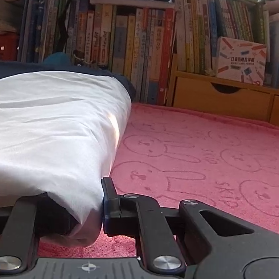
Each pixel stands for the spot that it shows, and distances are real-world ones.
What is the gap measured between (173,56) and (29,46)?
13.01 inches

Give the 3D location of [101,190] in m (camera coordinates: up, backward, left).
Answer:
(-0.023, -0.121, 0.017)

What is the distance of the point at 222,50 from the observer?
568mm

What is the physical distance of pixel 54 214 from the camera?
0.314 feet

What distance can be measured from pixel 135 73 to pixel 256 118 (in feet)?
0.995

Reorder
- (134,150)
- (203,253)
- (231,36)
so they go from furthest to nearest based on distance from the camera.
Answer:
(231,36), (134,150), (203,253)

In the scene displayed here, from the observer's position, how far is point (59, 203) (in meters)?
0.099

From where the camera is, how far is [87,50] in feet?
1.969

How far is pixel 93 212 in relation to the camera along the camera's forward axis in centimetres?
10.6

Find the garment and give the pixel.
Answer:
[10,131]

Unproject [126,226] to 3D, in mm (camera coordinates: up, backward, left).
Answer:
(-34, -103, 4)

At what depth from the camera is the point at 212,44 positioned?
2.030 feet

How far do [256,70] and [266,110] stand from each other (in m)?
0.092

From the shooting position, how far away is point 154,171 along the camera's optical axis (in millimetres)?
293

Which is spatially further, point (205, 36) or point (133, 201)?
point (205, 36)

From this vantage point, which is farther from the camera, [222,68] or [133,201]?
[222,68]

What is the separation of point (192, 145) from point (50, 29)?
1.354 feet

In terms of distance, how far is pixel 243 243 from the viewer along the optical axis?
7.0 cm
